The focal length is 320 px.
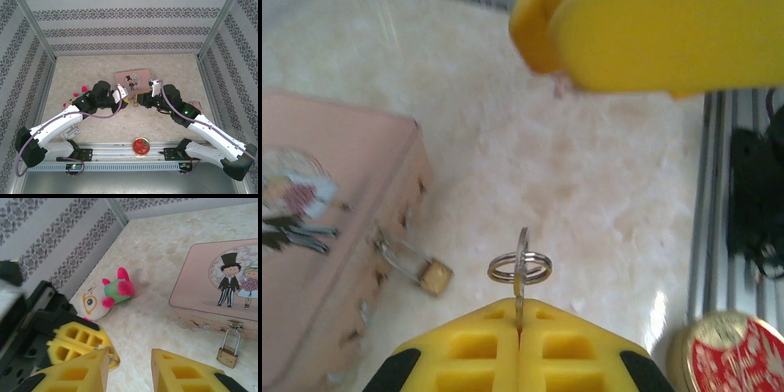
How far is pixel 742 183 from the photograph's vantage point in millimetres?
381

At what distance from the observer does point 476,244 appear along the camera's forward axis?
0.343m

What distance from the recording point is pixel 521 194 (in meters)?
0.379

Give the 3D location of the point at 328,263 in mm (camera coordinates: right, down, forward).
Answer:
(-141, 48, 237)

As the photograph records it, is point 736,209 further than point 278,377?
Yes

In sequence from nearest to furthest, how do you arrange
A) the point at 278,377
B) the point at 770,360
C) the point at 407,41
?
1. the point at 278,377
2. the point at 770,360
3. the point at 407,41

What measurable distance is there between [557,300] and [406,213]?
17.4 cm

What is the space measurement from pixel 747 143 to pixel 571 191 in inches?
9.93

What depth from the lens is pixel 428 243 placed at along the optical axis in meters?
0.341

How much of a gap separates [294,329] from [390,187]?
124 mm

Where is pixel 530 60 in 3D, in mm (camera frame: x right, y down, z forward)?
(3, -36, 84)

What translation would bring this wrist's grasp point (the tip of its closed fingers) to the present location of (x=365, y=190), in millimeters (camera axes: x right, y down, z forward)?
(-130, -42, 179)

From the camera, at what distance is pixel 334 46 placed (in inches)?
20.06

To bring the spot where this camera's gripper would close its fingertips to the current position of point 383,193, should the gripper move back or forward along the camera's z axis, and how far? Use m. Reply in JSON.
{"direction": "forward", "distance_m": 0.178}

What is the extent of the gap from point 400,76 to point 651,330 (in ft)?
1.535

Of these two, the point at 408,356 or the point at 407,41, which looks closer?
the point at 408,356

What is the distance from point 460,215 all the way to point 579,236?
5.27 inches

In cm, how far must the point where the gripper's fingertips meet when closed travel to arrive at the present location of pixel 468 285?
23.6

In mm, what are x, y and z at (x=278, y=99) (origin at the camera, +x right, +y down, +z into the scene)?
(-244, -101, 324)

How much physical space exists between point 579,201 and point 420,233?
0.597ft

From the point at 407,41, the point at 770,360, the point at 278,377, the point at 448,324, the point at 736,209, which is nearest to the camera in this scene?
the point at 448,324

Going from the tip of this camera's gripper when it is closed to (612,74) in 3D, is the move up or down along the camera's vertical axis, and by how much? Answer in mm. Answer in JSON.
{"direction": "up", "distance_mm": 56}

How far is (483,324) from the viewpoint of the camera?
74mm

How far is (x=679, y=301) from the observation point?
319 mm

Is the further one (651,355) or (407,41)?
(407,41)

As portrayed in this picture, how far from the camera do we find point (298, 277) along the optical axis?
0.756ft

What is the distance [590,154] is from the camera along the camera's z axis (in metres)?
0.416
